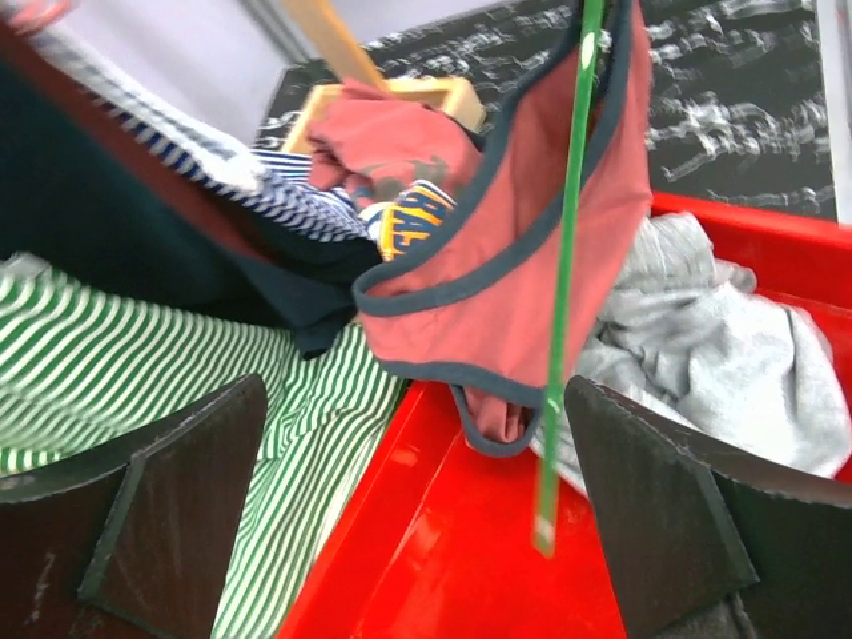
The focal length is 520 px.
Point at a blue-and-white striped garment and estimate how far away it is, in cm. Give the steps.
Location: (264, 180)
Endpoints: (45, 59), (366, 232)
Size in pixels = √((366 − 45)² + (232 − 59)²) = 365 px
True size ≈ 20.8 cm
Distance from the camera = focal length × true size ÷ size in pixels = 520 × 20.8 ÷ 365 = 29.6 cm
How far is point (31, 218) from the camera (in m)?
0.31
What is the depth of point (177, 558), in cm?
9.4
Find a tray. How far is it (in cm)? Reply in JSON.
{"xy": [430, 558], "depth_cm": 42.5}
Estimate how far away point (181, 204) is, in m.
0.31
